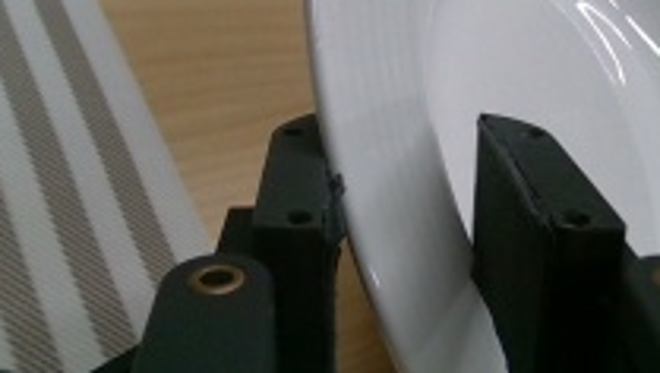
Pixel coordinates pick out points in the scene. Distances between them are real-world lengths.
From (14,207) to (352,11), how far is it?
0.518 feet

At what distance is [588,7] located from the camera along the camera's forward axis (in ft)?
0.640

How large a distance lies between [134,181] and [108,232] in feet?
0.074

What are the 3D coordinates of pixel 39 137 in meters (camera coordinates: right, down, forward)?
(-0.098, -0.017, 0.232)

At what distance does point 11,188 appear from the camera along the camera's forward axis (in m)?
0.217

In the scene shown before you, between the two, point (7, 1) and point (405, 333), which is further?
point (7, 1)

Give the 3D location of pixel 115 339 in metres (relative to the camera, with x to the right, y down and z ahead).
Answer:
(-0.063, 0.045, 0.207)

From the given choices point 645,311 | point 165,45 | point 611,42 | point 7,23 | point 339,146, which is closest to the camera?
point 645,311

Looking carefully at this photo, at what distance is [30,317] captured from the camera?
199 mm

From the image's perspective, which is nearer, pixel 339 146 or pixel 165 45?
pixel 339 146

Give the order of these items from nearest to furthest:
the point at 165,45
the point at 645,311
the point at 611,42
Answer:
the point at 645,311
the point at 611,42
the point at 165,45

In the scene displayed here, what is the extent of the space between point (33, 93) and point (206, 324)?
202 millimetres

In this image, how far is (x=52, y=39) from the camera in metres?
0.256

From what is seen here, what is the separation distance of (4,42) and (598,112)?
8.00 inches

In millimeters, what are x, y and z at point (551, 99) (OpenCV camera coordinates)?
(60, -24, 182)

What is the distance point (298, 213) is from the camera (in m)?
0.079

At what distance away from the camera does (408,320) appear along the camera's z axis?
0.092m

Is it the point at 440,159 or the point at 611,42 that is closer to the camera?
the point at 440,159

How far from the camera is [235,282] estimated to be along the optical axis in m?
0.072

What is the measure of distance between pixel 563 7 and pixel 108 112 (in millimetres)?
161

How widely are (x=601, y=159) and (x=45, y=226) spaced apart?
0.552ft

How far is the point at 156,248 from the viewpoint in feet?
0.757

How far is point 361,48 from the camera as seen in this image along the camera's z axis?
9.7 cm
